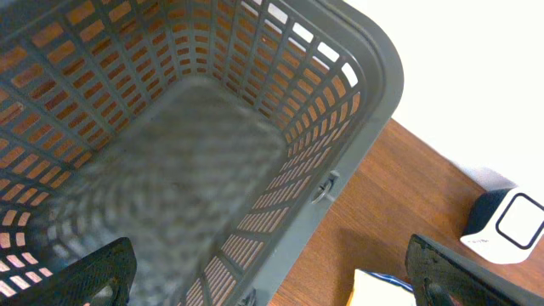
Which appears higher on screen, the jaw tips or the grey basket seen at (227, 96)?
the grey basket seen at (227, 96)
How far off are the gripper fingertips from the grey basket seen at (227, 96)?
42.7 cm
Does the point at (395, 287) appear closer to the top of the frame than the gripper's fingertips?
no
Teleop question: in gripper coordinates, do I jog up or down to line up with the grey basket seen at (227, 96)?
down
